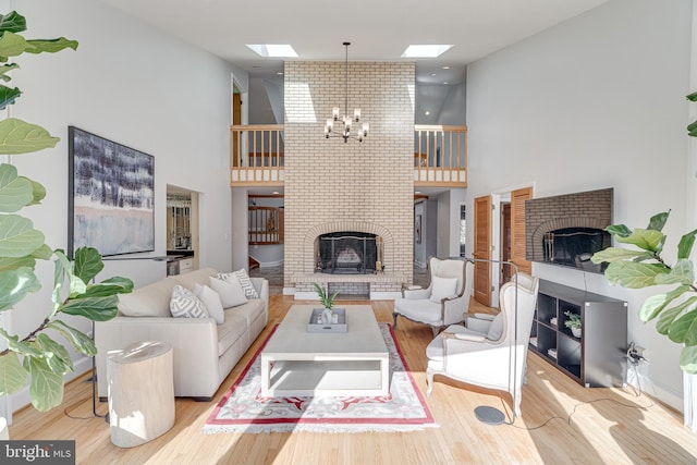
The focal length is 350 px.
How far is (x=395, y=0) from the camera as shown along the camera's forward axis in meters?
4.16

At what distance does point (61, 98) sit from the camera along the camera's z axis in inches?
124

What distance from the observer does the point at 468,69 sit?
6.67m

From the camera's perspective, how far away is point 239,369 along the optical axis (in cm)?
346

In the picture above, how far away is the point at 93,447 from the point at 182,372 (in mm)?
678

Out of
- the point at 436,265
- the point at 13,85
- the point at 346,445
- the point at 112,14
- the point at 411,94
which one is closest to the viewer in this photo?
the point at 346,445

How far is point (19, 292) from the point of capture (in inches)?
25.3

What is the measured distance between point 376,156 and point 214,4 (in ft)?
11.4

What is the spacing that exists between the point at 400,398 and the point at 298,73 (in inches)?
231

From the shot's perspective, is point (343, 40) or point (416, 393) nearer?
point (416, 393)

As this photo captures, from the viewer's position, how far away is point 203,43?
17.7ft

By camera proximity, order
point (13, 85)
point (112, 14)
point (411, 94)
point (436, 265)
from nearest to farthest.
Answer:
point (13, 85) < point (112, 14) < point (436, 265) < point (411, 94)

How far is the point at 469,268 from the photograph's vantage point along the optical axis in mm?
4520

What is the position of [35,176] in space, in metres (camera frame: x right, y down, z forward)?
(-2.58, -0.46, 2.90)

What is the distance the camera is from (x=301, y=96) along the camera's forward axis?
6.61 metres

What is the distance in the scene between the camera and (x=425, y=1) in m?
4.18

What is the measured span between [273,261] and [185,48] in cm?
741

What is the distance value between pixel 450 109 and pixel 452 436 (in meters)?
8.45

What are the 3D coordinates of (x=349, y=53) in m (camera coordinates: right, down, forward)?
(0.01, -3.04, 6.00)

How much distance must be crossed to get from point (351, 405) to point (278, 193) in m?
7.09

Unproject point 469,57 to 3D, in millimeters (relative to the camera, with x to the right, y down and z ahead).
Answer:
(2082, -3007, 6039)

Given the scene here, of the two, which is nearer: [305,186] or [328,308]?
[328,308]
